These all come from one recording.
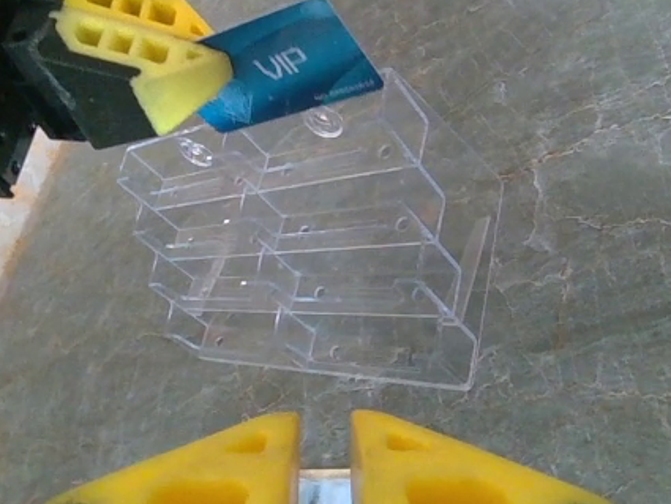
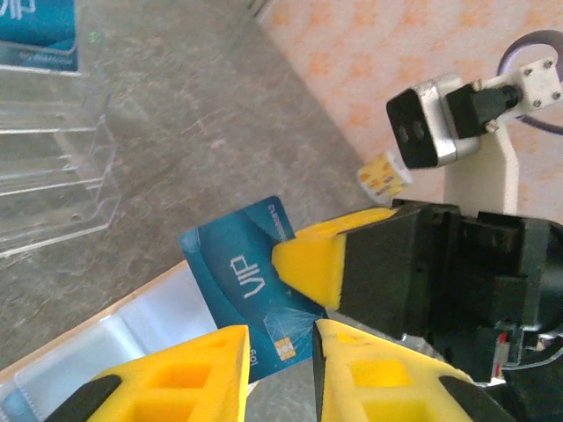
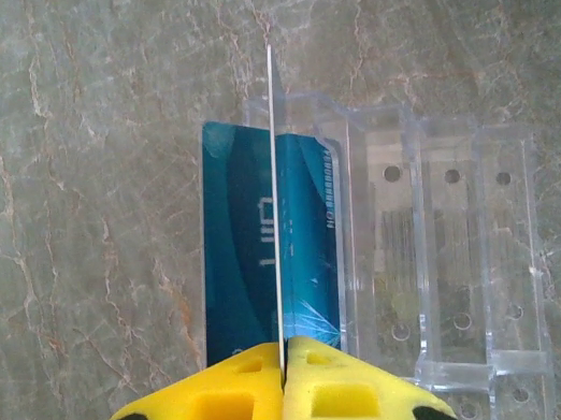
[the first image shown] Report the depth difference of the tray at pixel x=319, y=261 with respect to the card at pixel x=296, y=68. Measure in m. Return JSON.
{"value_m": 0.077}
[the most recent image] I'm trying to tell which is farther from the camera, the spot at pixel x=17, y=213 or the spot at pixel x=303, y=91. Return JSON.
{"value": "spot at pixel x=17, y=213"}
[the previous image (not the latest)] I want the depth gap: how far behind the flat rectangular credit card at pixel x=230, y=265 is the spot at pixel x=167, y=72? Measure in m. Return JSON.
{"value_m": 0.225}
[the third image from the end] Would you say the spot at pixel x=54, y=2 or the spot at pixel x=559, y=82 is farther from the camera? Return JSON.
{"value": "spot at pixel x=559, y=82"}
